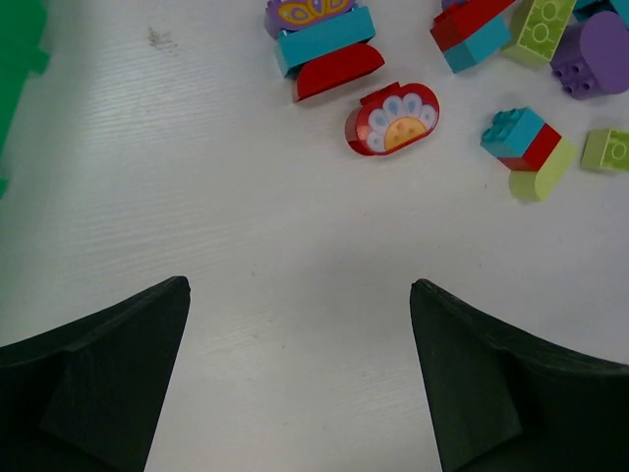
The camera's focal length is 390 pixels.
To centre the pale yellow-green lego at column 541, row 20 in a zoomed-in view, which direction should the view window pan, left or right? right
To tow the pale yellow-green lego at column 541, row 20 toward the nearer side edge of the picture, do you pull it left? no
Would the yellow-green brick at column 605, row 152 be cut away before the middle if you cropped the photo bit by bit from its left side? no
